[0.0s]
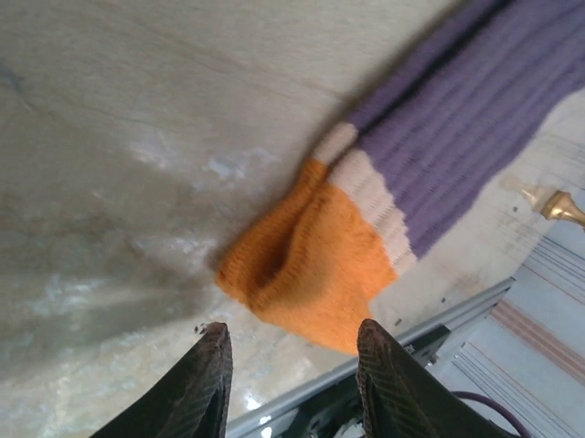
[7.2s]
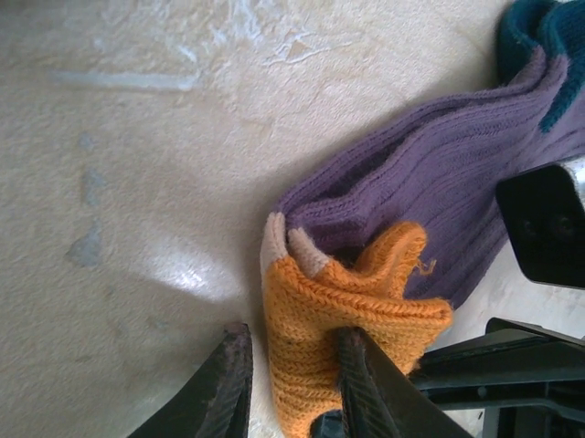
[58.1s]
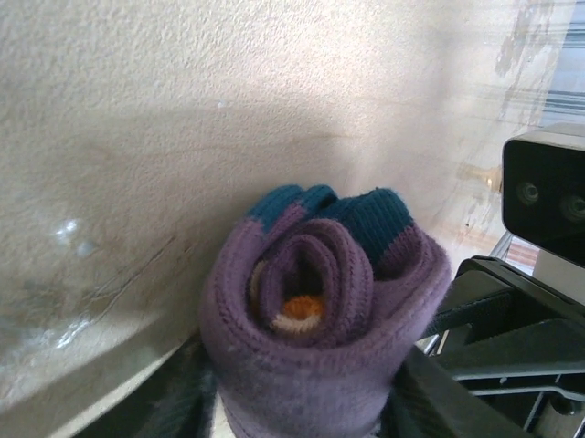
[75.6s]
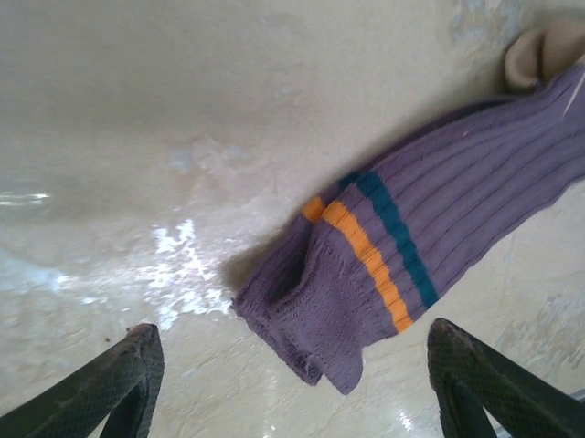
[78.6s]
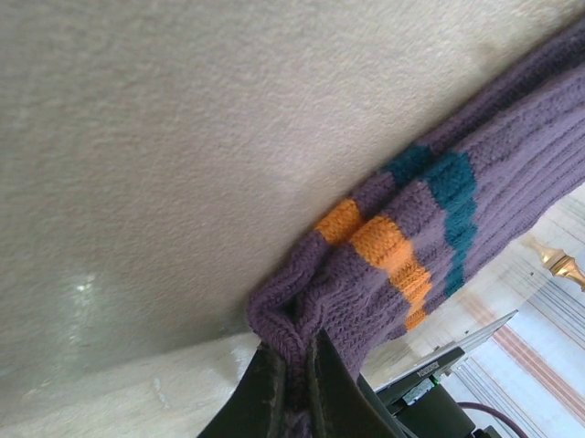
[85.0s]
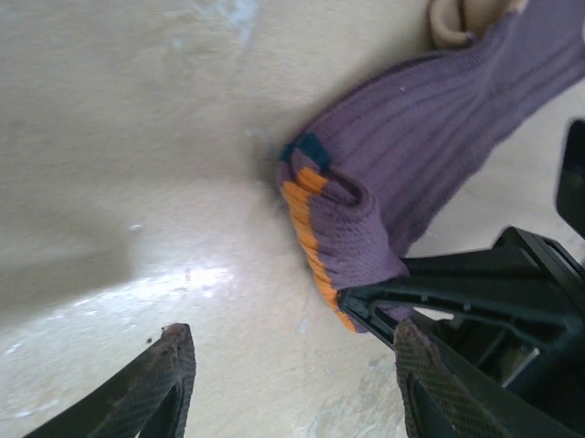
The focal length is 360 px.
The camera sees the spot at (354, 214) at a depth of 12 cm.
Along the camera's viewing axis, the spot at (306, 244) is 13 cm out.
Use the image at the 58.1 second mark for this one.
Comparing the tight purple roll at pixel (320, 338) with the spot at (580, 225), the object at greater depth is the spot at (580, 225).
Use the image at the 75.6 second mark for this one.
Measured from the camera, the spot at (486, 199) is 18 cm away.
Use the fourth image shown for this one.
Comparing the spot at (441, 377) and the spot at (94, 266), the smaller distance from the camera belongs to the spot at (441, 377).
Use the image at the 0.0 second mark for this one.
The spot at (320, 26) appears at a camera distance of 7 cm.
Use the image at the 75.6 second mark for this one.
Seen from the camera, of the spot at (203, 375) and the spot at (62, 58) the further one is the spot at (203, 375).
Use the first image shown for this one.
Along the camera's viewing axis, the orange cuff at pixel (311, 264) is 10 cm out.
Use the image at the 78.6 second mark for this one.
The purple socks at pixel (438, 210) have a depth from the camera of 7 cm.
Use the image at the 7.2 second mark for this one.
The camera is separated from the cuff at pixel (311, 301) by 8 cm.
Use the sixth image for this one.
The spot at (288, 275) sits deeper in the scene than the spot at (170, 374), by 7 cm.
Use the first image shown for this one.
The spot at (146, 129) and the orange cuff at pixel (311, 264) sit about 5 cm from each other.
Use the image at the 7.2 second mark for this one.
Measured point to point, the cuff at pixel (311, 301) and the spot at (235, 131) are 4 cm apart.
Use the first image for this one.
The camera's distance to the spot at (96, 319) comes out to 8 cm.
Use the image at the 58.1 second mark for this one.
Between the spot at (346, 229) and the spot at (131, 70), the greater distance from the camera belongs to the spot at (346, 229).
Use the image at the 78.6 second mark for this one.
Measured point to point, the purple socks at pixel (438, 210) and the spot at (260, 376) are 5 cm apart.
